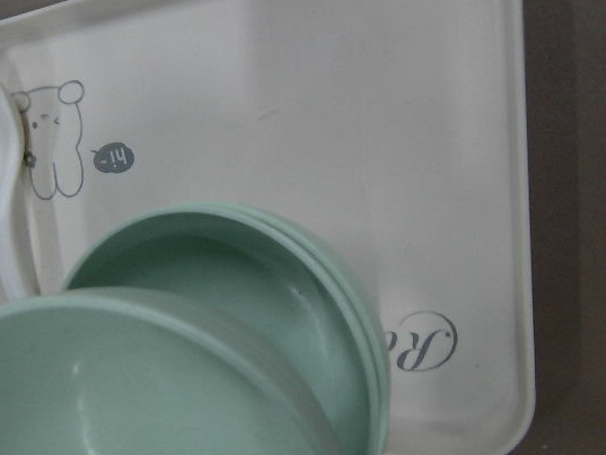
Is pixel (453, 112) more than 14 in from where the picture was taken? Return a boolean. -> false
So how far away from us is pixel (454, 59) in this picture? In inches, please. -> 8.0
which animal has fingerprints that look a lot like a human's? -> The koala has fingerprints very similar to a human's.
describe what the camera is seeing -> Pale green bowls are at the lower left over an off-white tray printed with a cartoon animal and some lettering, on a grey-brown surface.
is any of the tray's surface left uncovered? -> Yes, a good part of it
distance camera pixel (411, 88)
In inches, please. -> 8.3
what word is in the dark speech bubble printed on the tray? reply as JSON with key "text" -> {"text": "hi"}
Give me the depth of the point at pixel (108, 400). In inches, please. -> 7.1
